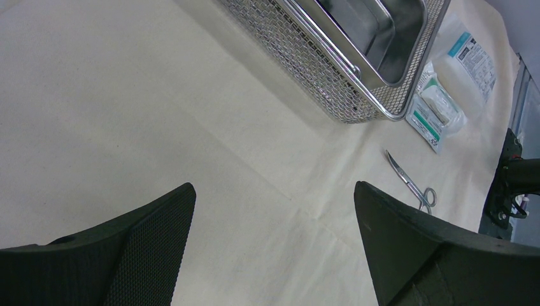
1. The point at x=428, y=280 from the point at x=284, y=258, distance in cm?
about 20.5 cm
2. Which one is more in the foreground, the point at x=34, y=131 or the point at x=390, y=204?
the point at x=390, y=204
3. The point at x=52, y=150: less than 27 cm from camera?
yes
